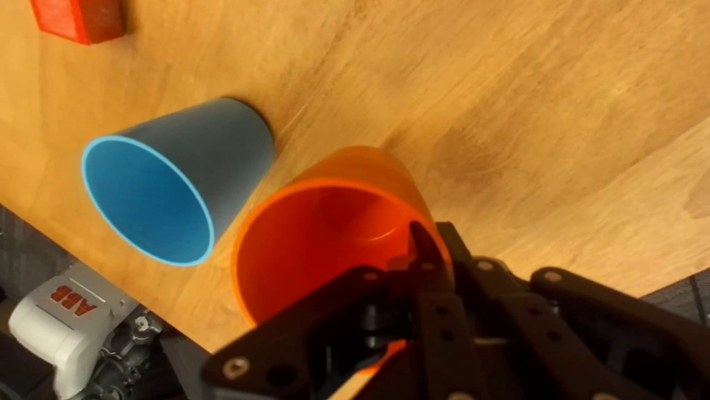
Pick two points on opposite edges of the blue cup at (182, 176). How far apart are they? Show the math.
Actual size ≈ 7.4 cm
Edge pixels: (163, 116), (209, 255)
Size in the image = √((209 - 163)² + (255 - 116)²) = 146 px
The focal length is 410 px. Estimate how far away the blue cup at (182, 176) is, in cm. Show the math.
Distance = focal length × actual size / size in the image = 410 × 7.4 / 146 = 20.8 cm
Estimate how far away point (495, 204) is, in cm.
23.0
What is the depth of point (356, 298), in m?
0.11
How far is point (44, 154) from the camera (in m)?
0.35
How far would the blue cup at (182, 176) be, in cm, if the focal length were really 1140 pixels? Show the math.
Distance = focal length × actual size / size in the image = 1140 × 7.4 / 146 = 57.8 cm
